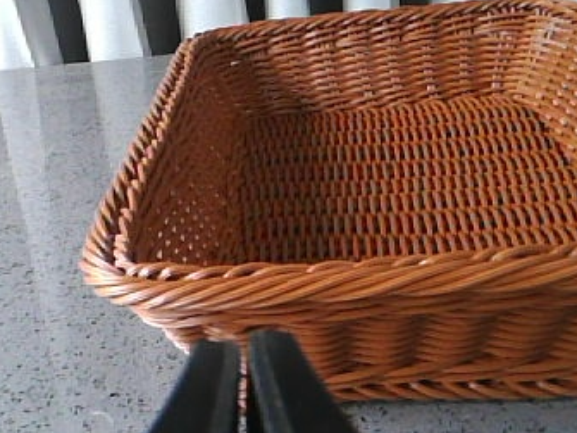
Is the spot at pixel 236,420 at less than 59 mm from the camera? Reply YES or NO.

NO.

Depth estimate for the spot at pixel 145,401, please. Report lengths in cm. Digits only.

31.8

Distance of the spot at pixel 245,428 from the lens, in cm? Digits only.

10.5

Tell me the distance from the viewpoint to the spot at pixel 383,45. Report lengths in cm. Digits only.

53.2

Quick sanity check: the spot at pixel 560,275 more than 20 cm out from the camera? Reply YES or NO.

YES.

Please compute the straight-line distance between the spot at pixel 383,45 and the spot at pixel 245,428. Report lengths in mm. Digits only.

452

